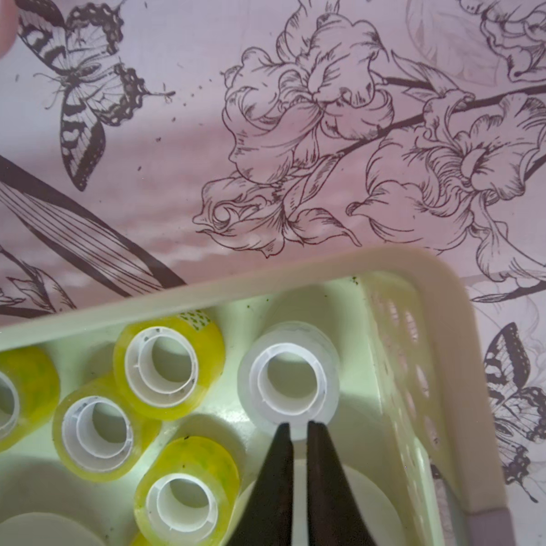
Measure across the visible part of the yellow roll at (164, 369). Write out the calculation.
Actual size ≈ 5.1 cm
Edge pixels: (115, 380), (224, 356)
Size in the image = √((224 - 115)² + (380 - 356)²) = 112 px
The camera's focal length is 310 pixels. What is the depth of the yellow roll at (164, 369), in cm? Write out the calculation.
Depth = focal length × actual size / size in the image = 310 × 5.1 / 112 = 14.1 cm
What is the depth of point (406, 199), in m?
0.152
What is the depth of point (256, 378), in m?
0.131
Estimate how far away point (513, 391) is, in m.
0.156
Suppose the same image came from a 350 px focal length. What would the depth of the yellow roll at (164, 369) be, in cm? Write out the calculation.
Depth = focal length × actual size / size in the image = 350 × 5.1 / 112 = 15.9 cm
